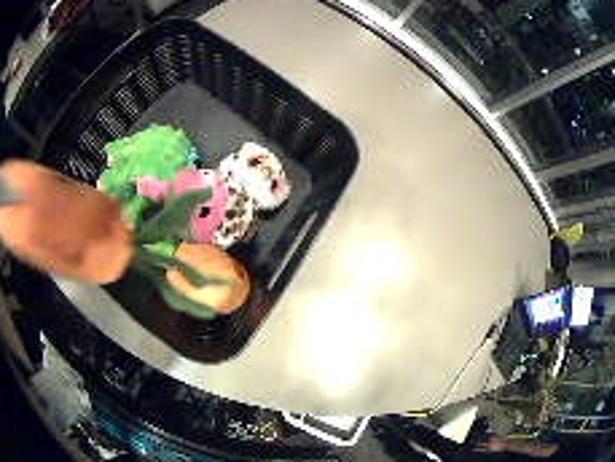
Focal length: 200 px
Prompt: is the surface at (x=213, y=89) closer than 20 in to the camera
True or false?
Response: True.

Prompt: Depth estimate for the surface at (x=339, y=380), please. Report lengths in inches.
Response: 13.0

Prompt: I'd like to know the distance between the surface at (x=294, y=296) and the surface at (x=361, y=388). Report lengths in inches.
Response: 9.7

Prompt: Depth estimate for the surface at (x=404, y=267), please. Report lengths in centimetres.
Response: 38.4

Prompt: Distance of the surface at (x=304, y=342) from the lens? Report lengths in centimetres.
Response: 32.3

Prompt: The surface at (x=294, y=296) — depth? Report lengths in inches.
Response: 12.8

